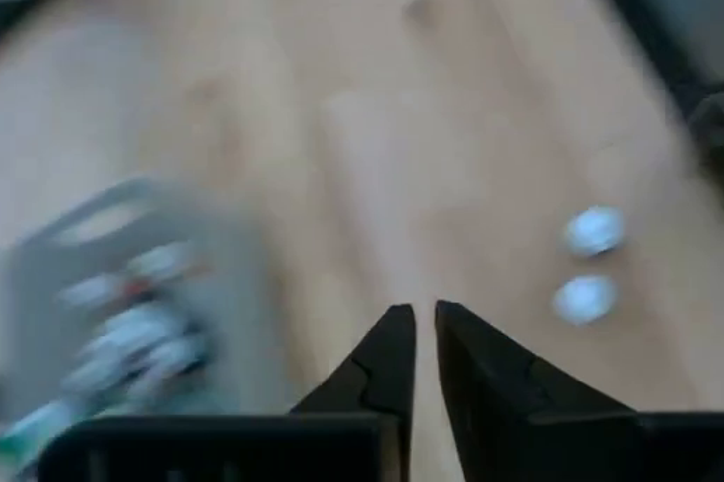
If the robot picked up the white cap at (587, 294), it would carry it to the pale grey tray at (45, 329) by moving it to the left in the frame.
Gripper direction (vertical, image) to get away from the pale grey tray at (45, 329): up.
